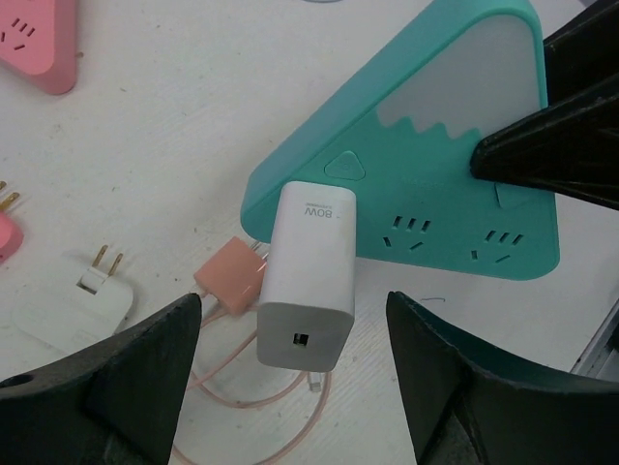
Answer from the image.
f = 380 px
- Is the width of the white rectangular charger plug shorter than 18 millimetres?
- No.
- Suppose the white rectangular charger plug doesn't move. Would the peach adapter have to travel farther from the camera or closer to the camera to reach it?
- Closer.
